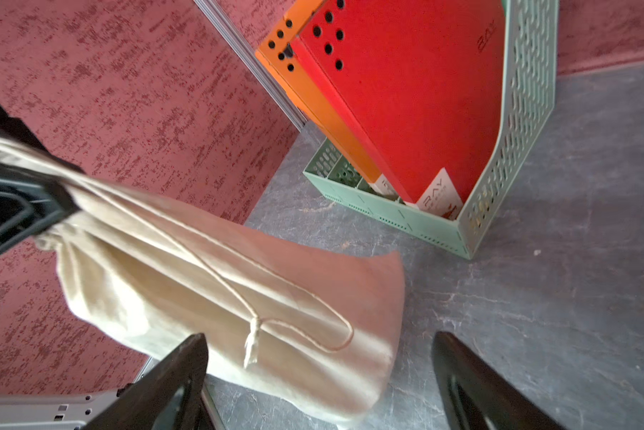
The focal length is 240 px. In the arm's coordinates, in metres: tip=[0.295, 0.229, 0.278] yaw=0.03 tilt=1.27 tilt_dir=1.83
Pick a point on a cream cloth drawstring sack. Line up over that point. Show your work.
Cream cloth drawstring sack: pixel (166, 272)
Going straight down, the gripper lands at: (465, 410)
Error right in the image ≈ -0.065 m
Error up in the image ≈ 0.033 m
Image right, in the arm's axes = (cos(yaw), sin(yaw)) = (cos(0.03), sin(0.03)) = (1.000, 0.030)
Image up, in the arm's axes = (-sin(yaw), cos(yaw)) = (-0.030, 1.000)
Move = error right × image right + error up × image up = -0.065 × (1.000, 0.030) + 0.033 × (-0.030, 1.000) = (-0.066, 0.031) m
Goal = tip + move = (0.295, 0.229) + (-0.066, 0.031) = (0.229, 0.260) m
Length of the move = √((-0.066)² + 0.031²) = 0.073 m
Lined up before the move (within 0.02 m)? 0.073 ≥ 0.02, so no
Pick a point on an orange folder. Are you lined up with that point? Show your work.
Orange folder: pixel (276, 57)
Going straight down, the gripper lands at: (465, 410)
Error right in the image ≈ -0.036 m
Error up in the image ≈ 0.287 m
Image right, in the arm's axes = (cos(yaw), sin(yaw)) = (cos(0.03), sin(0.03)) = (1.000, 0.030)
Image up, in the arm's axes = (-sin(yaw), cos(yaw)) = (-0.030, 1.000)
Move = error right × image right + error up × image up = -0.036 × (1.000, 0.030) + 0.287 × (-0.030, 1.000) = (-0.045, 0.286) m
Goal = tip + move = (0.295, 0.229) + (-0.045, 0.286) = (0.250, 0.515) m
Length of the move = √((-0.045)² + 0.286²) = 0.290 m
Lined up (within 0.02 m)? 0.290 ≥ 0.02, so no
